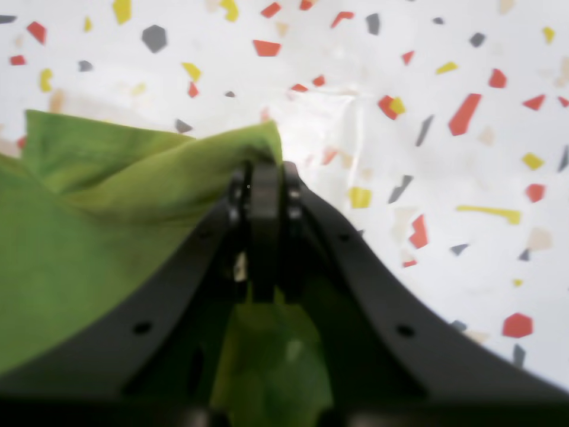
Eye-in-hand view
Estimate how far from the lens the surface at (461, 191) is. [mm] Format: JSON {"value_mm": 158}
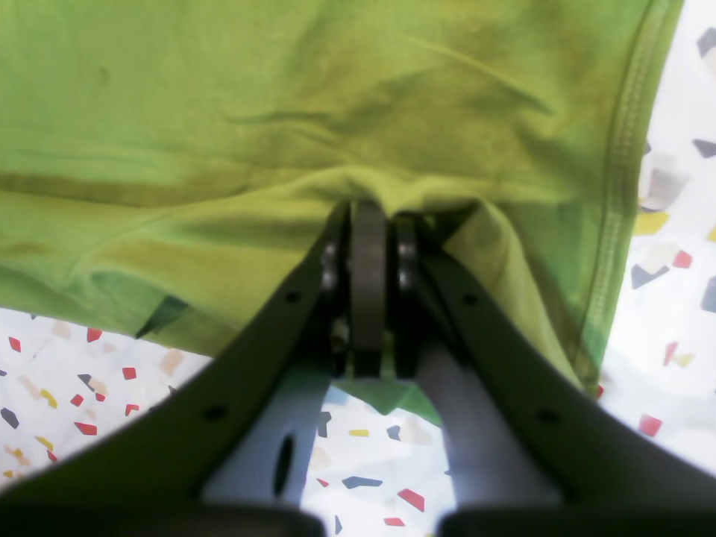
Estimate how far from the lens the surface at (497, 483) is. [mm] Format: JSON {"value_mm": 63}
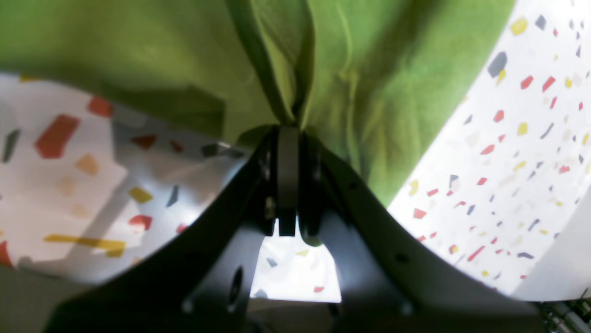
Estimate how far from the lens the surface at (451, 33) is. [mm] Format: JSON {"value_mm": 127}
